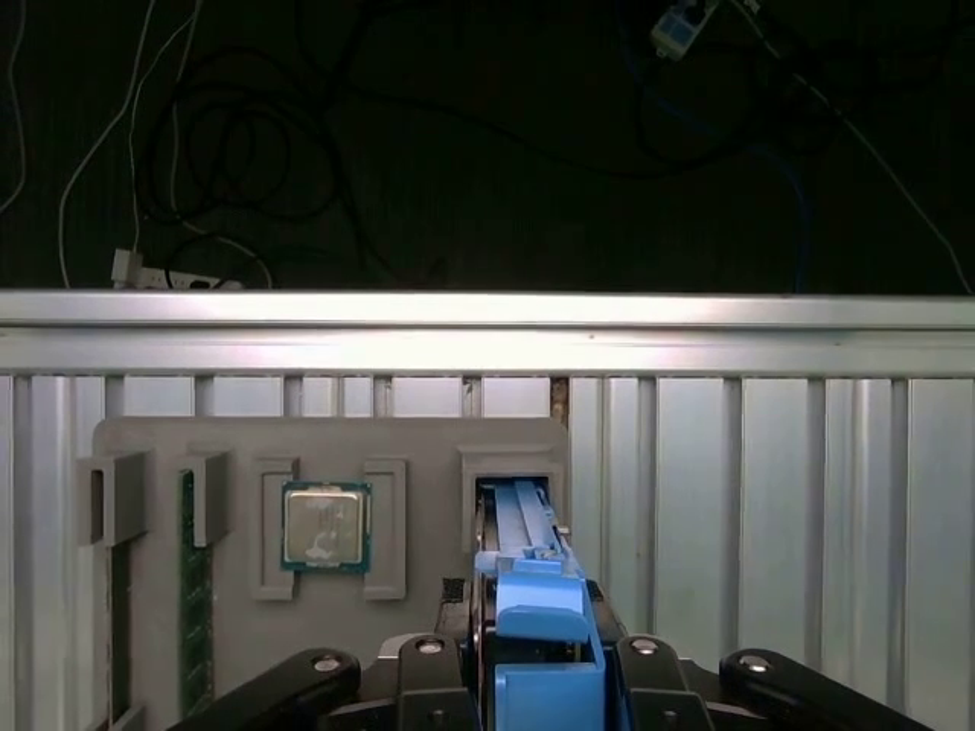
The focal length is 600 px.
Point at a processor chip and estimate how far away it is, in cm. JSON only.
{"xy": [323, 527], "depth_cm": 25.3}
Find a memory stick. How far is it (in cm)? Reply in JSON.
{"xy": [189, 594], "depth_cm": 24.3}
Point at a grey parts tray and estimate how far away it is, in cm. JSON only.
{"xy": [229, 442], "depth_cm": 26.3}
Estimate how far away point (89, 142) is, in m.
1.09
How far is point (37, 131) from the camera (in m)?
1.09
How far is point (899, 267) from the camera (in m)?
1.14
